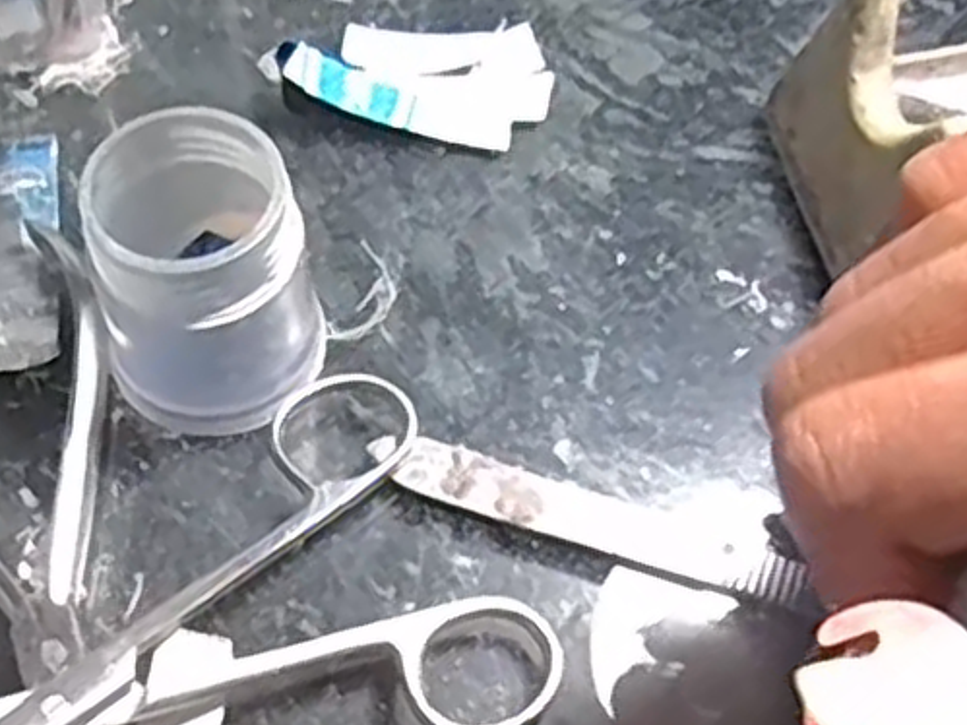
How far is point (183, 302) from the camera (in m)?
0.215
